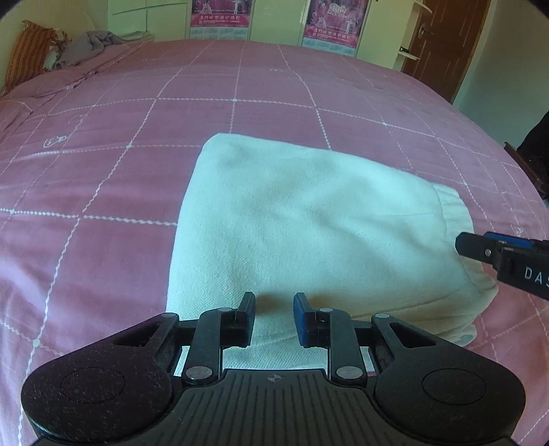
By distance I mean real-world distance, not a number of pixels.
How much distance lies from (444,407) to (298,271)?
0.470 ft

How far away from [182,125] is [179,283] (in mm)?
294

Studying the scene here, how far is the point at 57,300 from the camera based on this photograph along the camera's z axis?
0.167 m

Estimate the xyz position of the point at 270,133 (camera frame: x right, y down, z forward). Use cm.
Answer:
(-0.5, -16.0, 37.4)

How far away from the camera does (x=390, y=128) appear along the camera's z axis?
462mm

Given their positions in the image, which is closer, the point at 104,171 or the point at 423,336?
the point at 423,336

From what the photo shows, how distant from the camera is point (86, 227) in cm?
22.1

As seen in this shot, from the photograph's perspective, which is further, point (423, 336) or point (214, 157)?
point (214, 157)

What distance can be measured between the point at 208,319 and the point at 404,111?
0.674 metres

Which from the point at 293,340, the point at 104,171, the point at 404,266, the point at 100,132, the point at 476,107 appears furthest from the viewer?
the point at 476,107

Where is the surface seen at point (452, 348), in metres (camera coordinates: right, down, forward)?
(0.057, 0.035, 0.062)

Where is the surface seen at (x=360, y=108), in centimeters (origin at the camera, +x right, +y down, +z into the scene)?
(18.7, -28.0, 48.8)

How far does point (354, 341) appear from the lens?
78 millimetres

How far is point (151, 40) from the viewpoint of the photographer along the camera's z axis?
3.891 feet

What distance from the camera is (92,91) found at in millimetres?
430

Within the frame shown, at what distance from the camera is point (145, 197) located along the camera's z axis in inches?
10.29

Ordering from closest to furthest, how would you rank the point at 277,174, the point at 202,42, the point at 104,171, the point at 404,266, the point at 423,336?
the point at 423,336, the point at 404,266, the point at 277,174, the point at 104,171, the point at 202,42

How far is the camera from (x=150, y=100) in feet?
1.318

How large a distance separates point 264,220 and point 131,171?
20.4 centimetres

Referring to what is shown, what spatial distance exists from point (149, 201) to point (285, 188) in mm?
149

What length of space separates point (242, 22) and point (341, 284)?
5.942 ft

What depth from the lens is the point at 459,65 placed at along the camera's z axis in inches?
69.14
